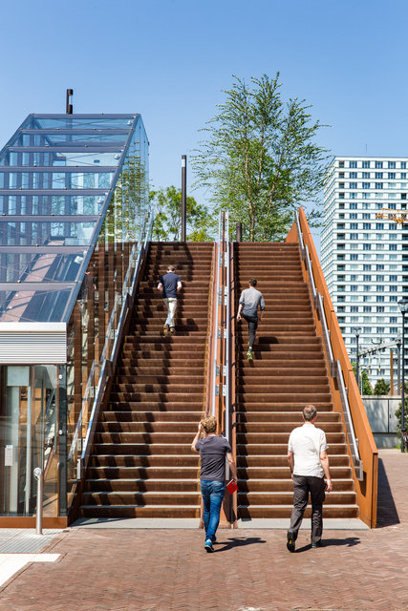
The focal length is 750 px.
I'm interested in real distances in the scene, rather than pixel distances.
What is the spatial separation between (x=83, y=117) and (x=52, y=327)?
10189 mm

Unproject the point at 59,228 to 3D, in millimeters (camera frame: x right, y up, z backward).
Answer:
(-2479, 1322, -12852)

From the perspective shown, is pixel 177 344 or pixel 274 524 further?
pixel 177 344

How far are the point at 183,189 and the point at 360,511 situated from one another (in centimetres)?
2394

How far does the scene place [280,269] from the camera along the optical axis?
62.6 feet

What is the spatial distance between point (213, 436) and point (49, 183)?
25.6 feet

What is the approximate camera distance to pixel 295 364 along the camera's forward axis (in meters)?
14.3

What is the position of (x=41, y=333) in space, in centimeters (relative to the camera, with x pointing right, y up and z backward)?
(-214, -37, -984)

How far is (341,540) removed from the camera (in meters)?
9.19

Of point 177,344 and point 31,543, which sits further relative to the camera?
point 177,344

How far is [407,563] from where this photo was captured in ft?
26.3

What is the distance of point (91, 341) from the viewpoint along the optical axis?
12.1 meters

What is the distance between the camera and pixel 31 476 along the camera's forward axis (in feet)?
32.5

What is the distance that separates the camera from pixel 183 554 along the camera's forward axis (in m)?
8.36

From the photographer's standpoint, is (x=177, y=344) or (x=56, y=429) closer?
(x=56, y=429)

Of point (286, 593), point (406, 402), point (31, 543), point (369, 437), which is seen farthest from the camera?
point (406, 402)

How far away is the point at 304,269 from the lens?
735 inches

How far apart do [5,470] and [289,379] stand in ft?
18.8

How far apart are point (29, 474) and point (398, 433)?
67.0 feet

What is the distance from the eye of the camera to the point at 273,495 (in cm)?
1078

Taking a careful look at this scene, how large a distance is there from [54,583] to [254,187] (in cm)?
2787

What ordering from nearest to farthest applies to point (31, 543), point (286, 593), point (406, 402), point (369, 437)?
point (286, 593), point (31, 543), point (369, 437), point (406, 402)

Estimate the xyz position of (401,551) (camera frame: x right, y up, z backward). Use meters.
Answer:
(2.28, -2.83, -8.61)
